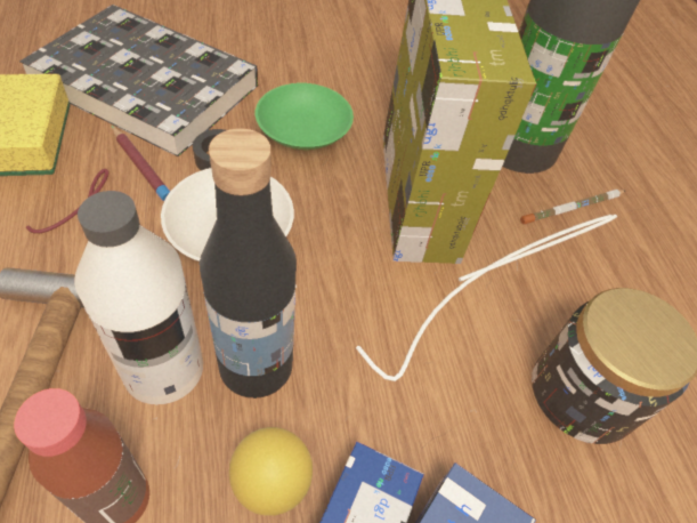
Tell me: the surface at (120,87) or the surface at (264,375), which is nearer the camera?
1. the surface at (120,87)
2. the surface at (264,375)
2

distance from camera to the bowl at (304,115)?
1. 1188 mm
2. 650 mm
2

Can you tell if the marker at (142,165) is more than 350 mm away from the camera?
1. Yes
2. No
1

Depth of the pencil at (570,206) from the viewer?
1. 597 mm
2. 281 mm
1

